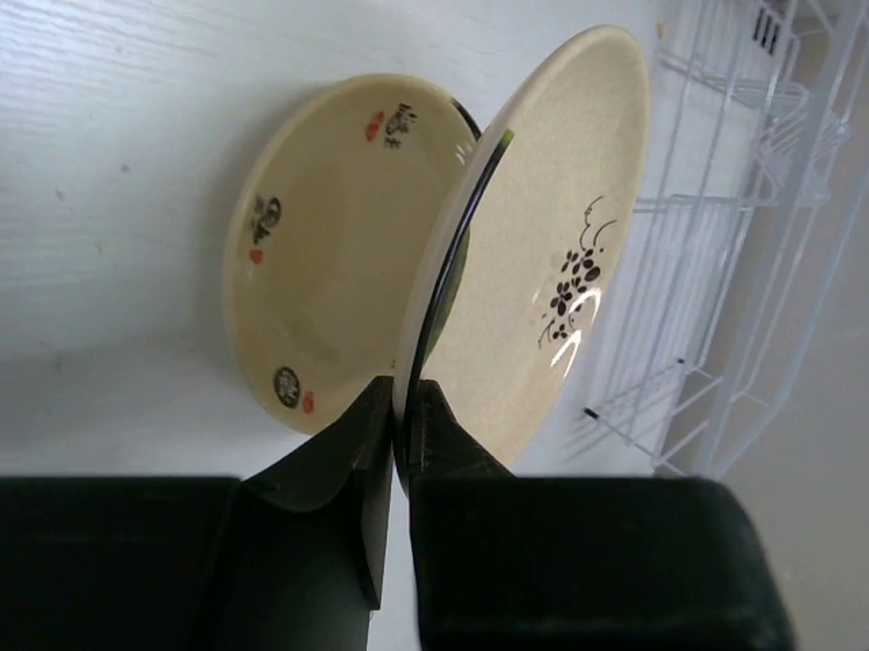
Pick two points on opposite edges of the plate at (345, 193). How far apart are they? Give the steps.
Actual size ≈ 13.6 cm
Opposite edges: (269, 411), (392, 75)
Size in the image = √((392 - 269)² + (411 - 75)²) = 358 px
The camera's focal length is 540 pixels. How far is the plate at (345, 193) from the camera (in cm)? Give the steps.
Depth = focal length · actual size / size in the image = 540 · 13.6 / 358 = 20.5 cm
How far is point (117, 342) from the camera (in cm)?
18.2
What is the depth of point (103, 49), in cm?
15.3
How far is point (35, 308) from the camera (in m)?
0.162
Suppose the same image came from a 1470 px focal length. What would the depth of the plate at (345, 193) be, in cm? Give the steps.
Depth = focal length · actual size / size in the image = 1470 · 13.6 / 358 = 55.8 cm
